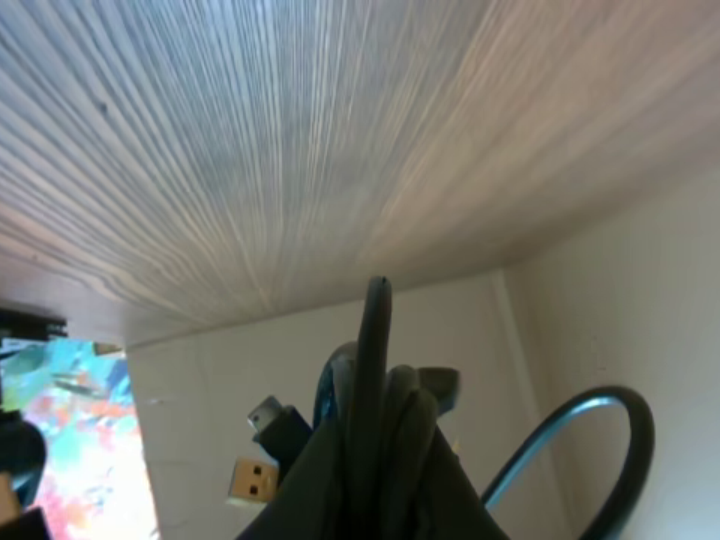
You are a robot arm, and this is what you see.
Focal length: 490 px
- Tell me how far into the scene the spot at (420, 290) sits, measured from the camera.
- 105.0 centimetres
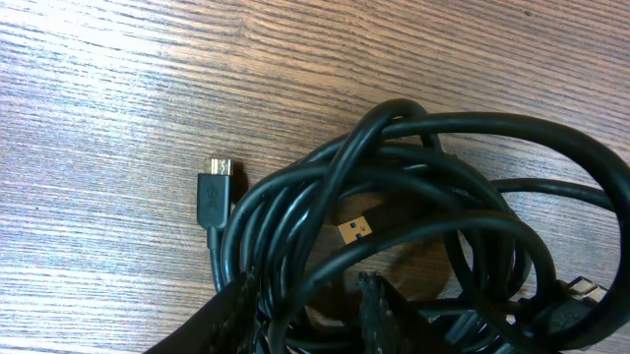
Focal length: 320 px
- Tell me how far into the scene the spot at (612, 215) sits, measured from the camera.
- 15.9 centimetres
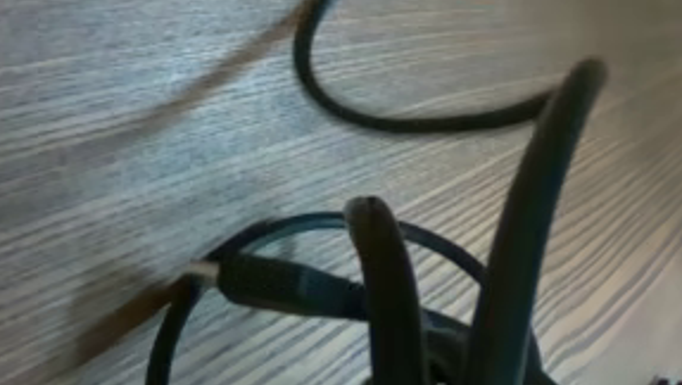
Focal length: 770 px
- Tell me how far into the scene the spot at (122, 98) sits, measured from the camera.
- 20.7 centimetres
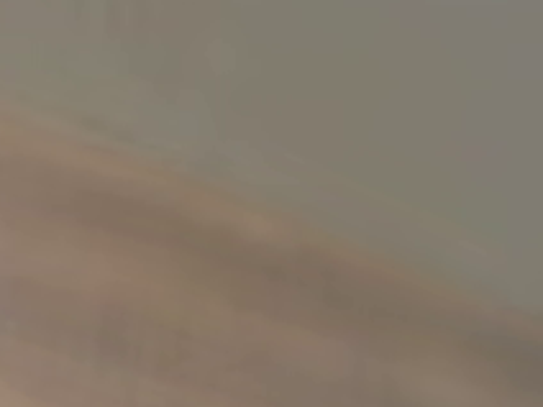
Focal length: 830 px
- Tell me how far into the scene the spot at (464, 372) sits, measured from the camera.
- 56.8 centimetres
